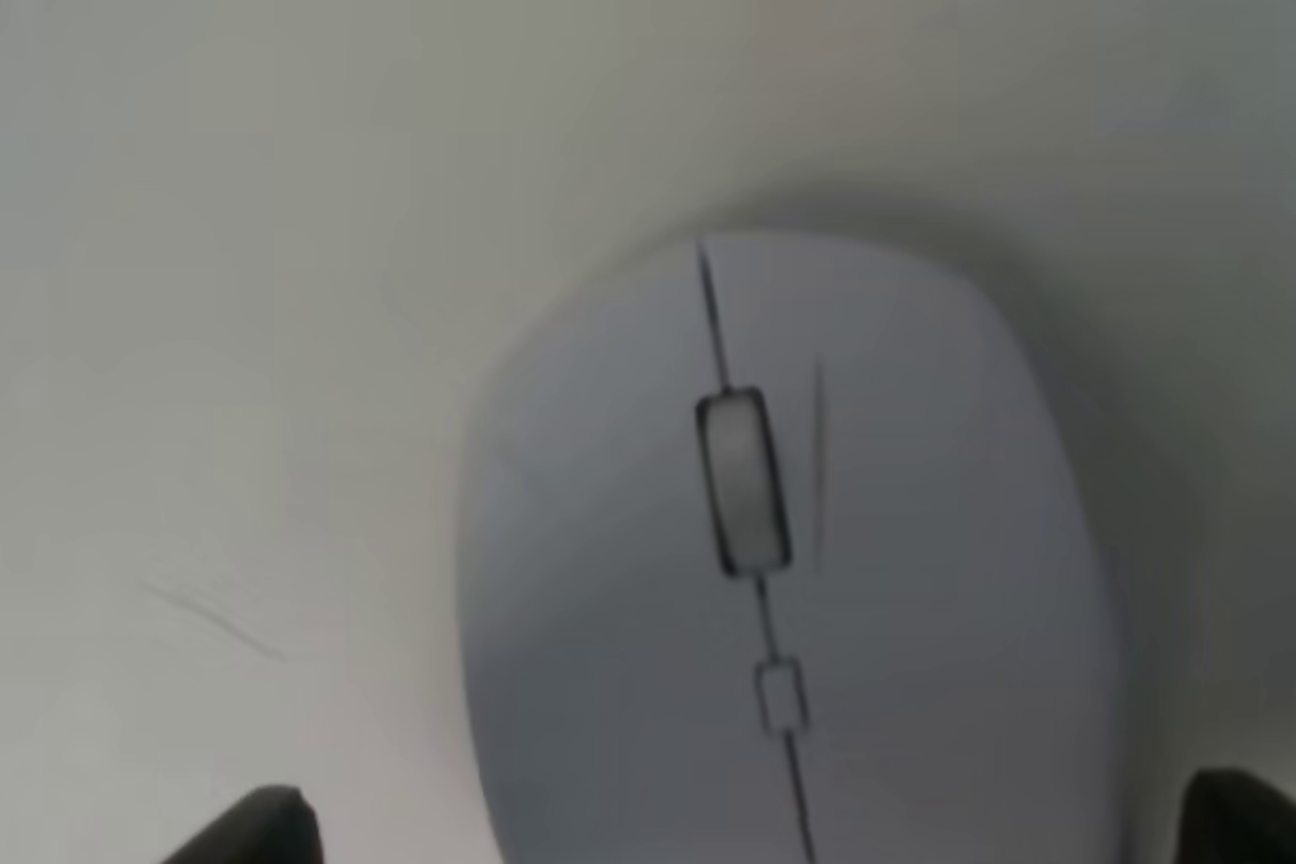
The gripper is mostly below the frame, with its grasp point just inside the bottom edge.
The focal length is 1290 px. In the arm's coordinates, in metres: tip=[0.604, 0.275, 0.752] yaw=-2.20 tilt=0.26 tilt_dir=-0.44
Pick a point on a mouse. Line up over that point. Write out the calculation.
Mouse: at (783, 638)
Spot straight below the gripper: (732, 833)
Error right in the picture ~ 0.005 m
Error up in the picture ~ 0.019 m
Picture right, in the arm's axes = (cos(yaw), sin(yaw)) = (cos(-2.20), sin(-2.20)) = (-0.589, -0.808)
Picture up, in the arm's axes = (-sin(yaw), cos(yaw)) = (0.808, -0.589)
Move = error right * picture right + error up * picture up = 0.005 * (-0.589, -0.808) + 0.019 * (0.808, -0.589) = (0.012, -0.015) m
Goal = tip + move = (0.604, 0.275) + (0.012, -0.015) = (0.616, 0.260) m
Distance to move = sqrt(0.012**2 + (-0.015)**2) = 0.019 m
Lined up to begin with (within 0.02 m)? 0.019 < 0.02, so yes
